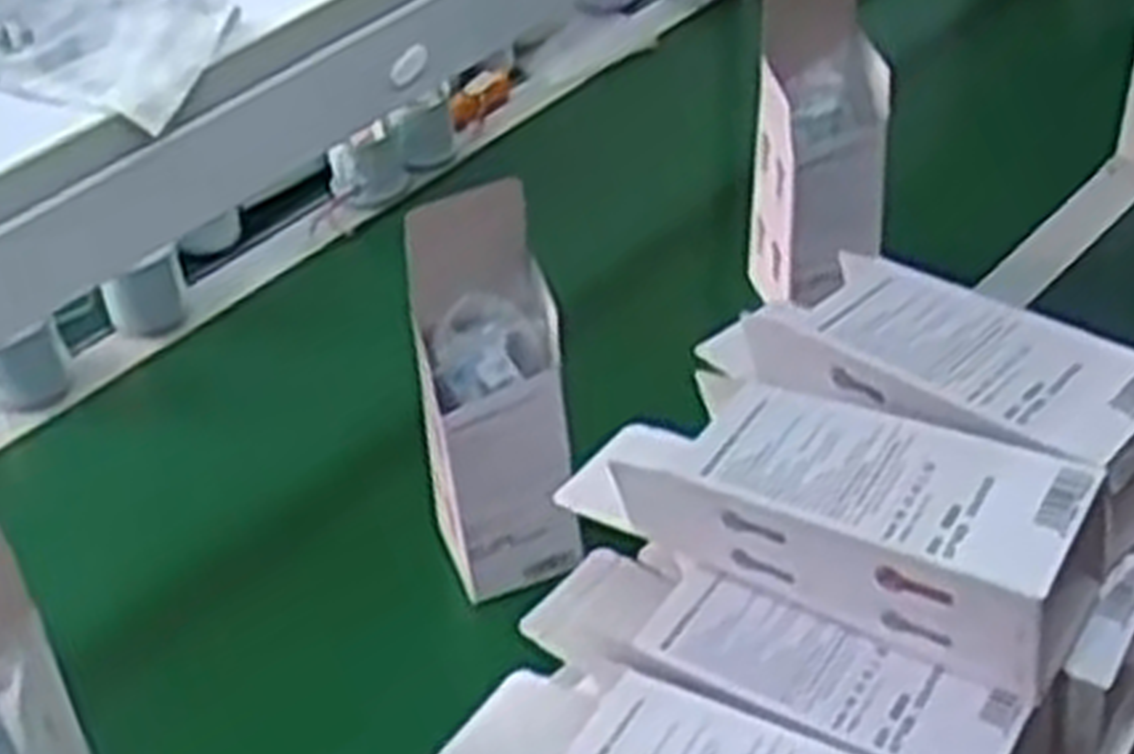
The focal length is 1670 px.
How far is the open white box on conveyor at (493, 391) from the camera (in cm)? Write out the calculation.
Endpoints: (468, 188), (520, 591)
True size ~ 22.1 cm
Apparent size = sqrt((520 - 468)**2 + (591 - 188)**2) = 406 px
Depth = focal length * true size / apparent size = 1670 * 22.1 / 406 = 90.9 cm
